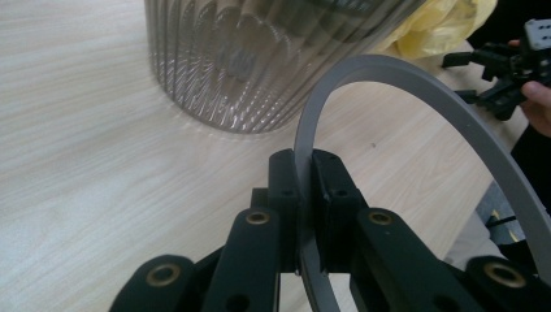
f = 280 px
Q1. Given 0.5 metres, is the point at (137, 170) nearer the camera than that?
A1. yes

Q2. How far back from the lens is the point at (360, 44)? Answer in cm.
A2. 16.6 centimetres

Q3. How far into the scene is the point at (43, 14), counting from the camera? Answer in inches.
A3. 9.4 inches

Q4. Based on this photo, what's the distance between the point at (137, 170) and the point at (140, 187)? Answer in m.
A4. 0.014 metres

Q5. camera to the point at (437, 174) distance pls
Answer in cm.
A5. 37.2 centimetres

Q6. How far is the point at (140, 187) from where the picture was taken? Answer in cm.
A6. 22.2 centimetres

